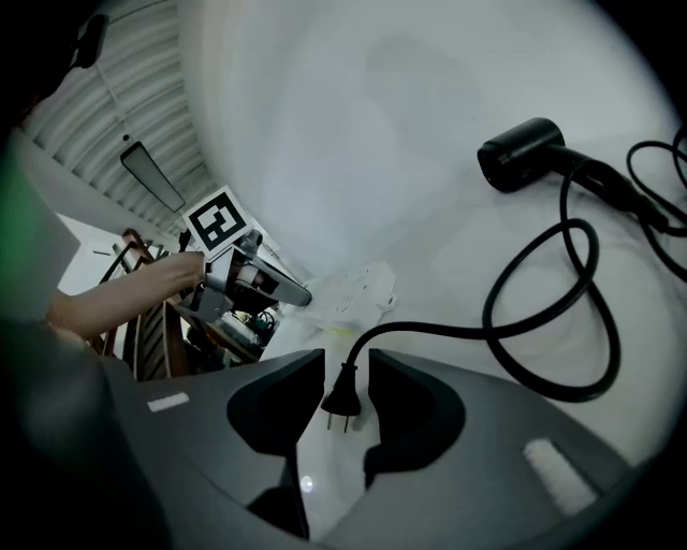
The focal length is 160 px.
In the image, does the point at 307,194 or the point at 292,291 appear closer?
the point at 292,291

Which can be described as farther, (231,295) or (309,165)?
(309,165)

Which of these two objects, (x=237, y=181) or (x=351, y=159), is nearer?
(x=351, y=159)

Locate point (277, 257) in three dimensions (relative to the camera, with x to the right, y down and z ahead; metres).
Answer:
(-1.140, -0.252, 2.635)

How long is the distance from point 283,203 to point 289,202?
0.09 metres

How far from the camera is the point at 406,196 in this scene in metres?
0.41

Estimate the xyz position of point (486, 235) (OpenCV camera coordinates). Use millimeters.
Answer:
(160, -41, 145)

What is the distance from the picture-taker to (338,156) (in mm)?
450

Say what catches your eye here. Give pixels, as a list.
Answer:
- power strip (360,292)

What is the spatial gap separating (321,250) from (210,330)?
166.4cm

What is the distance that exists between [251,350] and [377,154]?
2.35 metres

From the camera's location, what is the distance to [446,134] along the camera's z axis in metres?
0.23

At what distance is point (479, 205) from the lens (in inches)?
7.30

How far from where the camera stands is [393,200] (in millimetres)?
453

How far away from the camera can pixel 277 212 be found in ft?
3.73

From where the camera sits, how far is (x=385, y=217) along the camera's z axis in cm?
52.6

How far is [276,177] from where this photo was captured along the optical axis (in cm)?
77.7

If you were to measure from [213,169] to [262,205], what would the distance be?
1194mm
